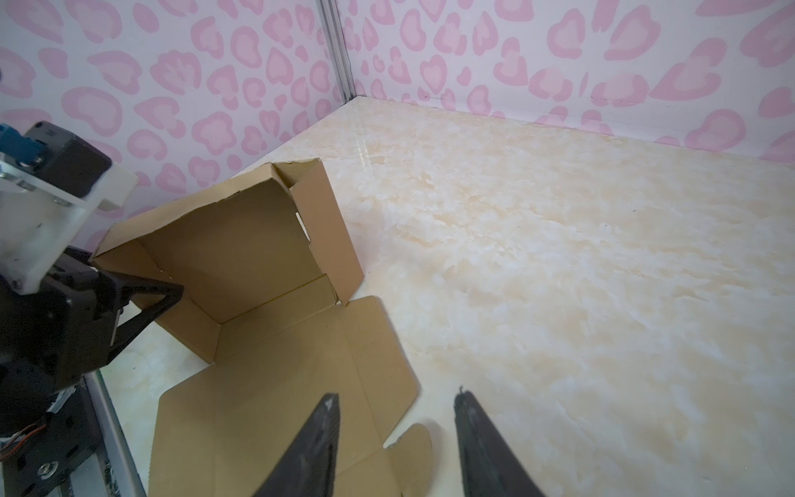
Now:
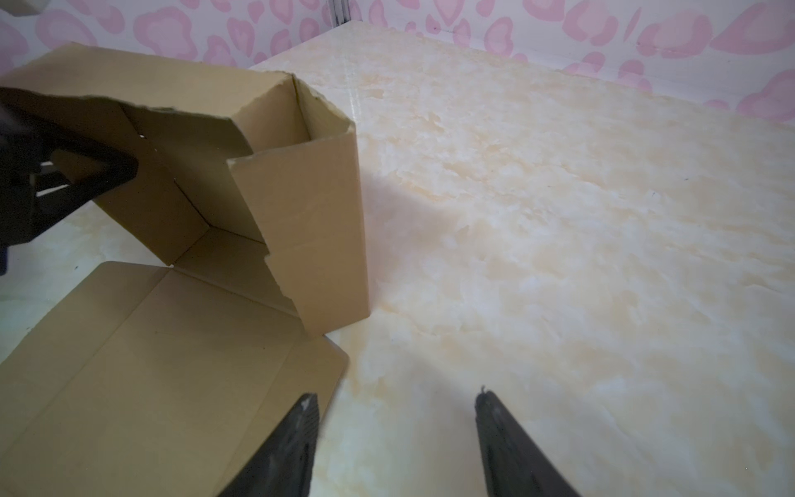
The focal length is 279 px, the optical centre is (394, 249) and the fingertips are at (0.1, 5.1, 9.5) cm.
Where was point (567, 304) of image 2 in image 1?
[531, 323]
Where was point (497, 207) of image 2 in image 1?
[476, 248]
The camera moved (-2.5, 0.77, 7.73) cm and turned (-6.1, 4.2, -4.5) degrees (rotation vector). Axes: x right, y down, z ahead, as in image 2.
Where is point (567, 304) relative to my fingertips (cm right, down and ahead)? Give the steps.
Match in image 1: (531, 323)
Lens distortion: small
Corrected for the turn = (531, 323) rotated by (6.1, -4.2, 4.5) degrees = (499, 299)
Disparity in x = 499 − 567 = -68 px
Pixels from centre = 499 − 394 = 105 px
Depth = (focal length × move right − pixels from centre × move ahead) / disparity = (279 × (-2.5) − 105 × 7.73) / (-68) = (-697.5 − 811.65) / (-68) = -1509.15 / (-68) = 22.2 cm
Right of the camera ≈ 13.9 cm
Down from the camera ≈ 4.1 cm
Offset = (right, down, depth) − fingertips = (13.9, 4.1, 22.2) − (0.1, 5.1, 9.5) = (13.8, -1.0, 12.7) cm
Between the fingers? no
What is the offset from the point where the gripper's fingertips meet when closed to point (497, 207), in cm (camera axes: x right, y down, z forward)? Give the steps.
Match in image 1: (476, 248)
Lens distortion: small
Corrected for the turn = (476, 248) rotated by (6.1, -4.2, 4.5) degrees = (456, 224)
Disparity in x = 456 − 497 = -41 px
Pixels from centre = 456 − 394 = 62 px
Depth = (focal length × move right − pixels from centre × move ahead) / disparity = (279 × (-2.5) − 62 × 7.73) / (-41) = (-697.5 − 479.26) / (-41) = -1176.76 / (-41) = 28.7 cm
Right of the camera ≈ 10.6 cm
Down from the camera ≈ -4.0 cm
Offset = (right, down, depth) − fingertips = (10.6, -4.0, 28.7) − (0.1, 5.1, 9.5) = (10.5, -9.1, 19.2) cm
Between the fingers? no
